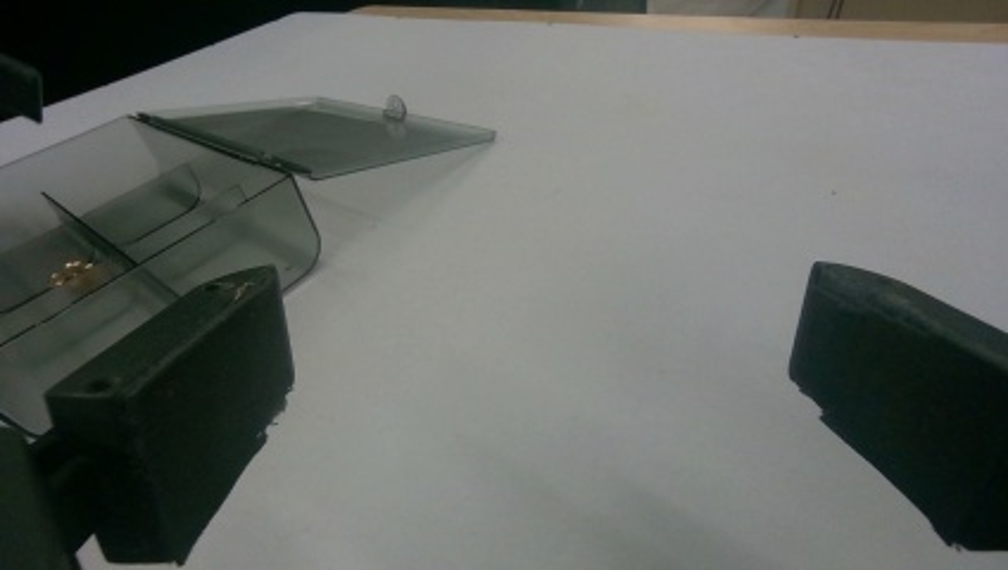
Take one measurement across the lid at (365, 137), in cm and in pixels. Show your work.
True size ~ 15.5 cm
Edge pixels: (199, 141), (493, 134)
Size in pixels = sqrt((493 - 199)**2 + (141 - 134)**2) = 294 px
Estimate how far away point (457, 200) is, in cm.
25.9
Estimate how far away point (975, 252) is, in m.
0.180
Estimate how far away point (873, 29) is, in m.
0.373
